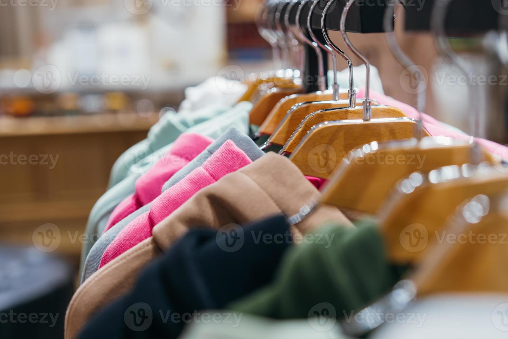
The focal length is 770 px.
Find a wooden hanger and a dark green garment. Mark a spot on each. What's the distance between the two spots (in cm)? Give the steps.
Wooden hanger: at (390, 170), depth ≈ 88.4 cm
Dark green garment: at (326, 275), depth ≈ 74.8 cm
Difference in the image plane ≈ 13.4 cm
Depth difference = 88.4 − 74.8 = 13.6 cm
Distance = √(difference in the image plane² + depth difference²) = √(13.4² + 13.6²) = 19.1 cm
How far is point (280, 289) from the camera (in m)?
0.755
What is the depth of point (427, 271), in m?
0.750
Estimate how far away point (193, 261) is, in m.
0.788
